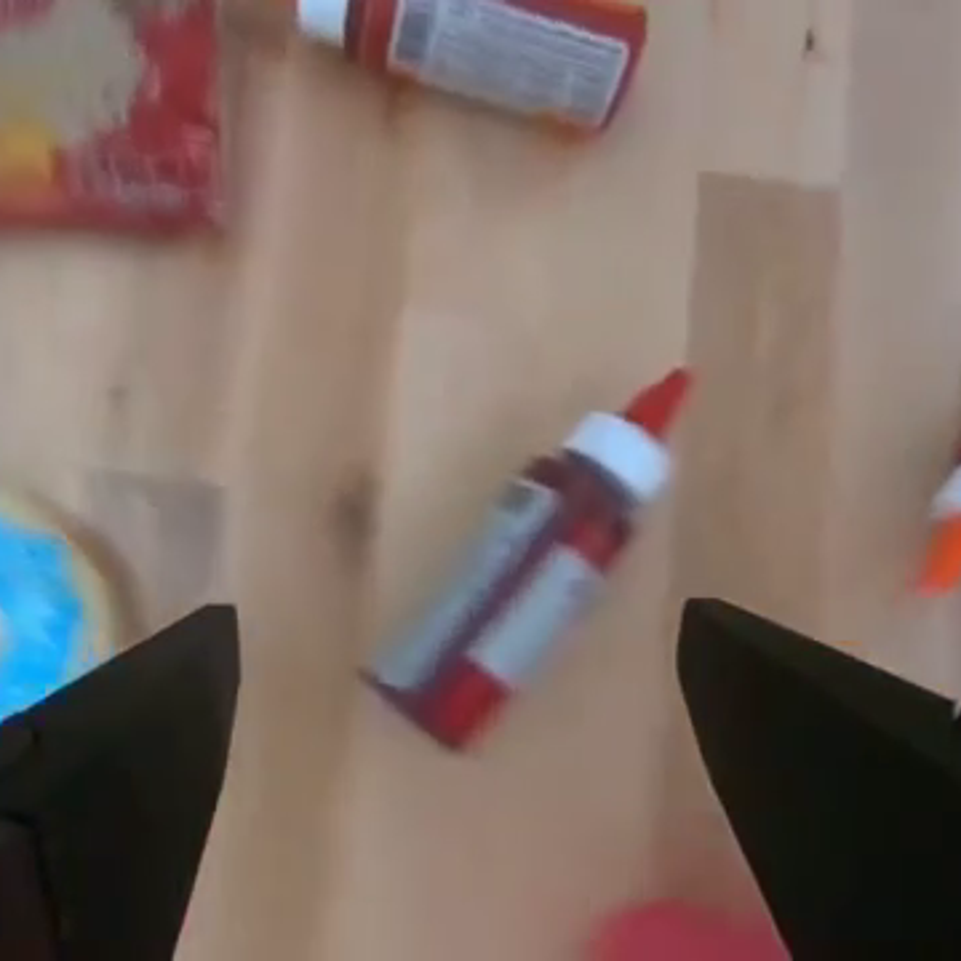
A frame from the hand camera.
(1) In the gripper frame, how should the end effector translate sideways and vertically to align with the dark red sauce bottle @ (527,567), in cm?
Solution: To line the gripper up with the dark red sauce bottle @ (527,567) in its own frame, it should move 2.3 centimetres to the right and 3.7 centimetres down.
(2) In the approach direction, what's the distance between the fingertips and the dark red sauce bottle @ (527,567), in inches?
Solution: Depth-wise, along the approach, the dark red sauce bottle @ (527,567) lies in front of the fingers by 4.0 inches.
